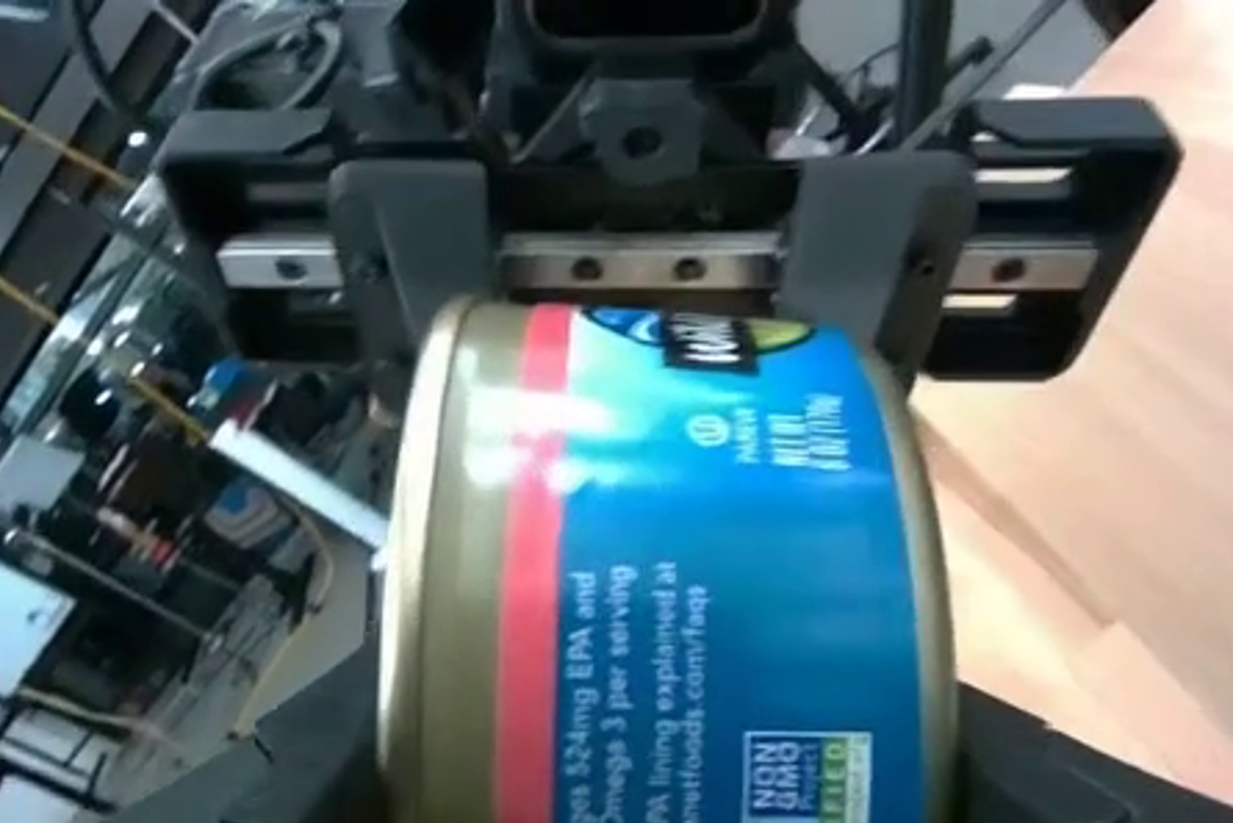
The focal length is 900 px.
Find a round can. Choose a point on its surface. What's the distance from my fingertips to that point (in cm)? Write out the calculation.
Where the fingertips would meet: at (612, 665), depth ≈ 11.0 cm
Round can: at (666, 655), depth ≈ 7.1 cm
Ahead = object depth − fingertip depth = 7.1 − 11.0 = -3.9 cm
Right of the fingertips ≈ 0.1 cm
Down from the fingertips ≈ -0.7 cm
Straight-line distance = √(ahead² + right² + down²) = √((-3.9)² + 0.1² + (-0.7)²) = 4.0 cm
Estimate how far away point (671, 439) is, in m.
0.08
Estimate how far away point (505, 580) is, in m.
0.07
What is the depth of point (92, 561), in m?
4.13
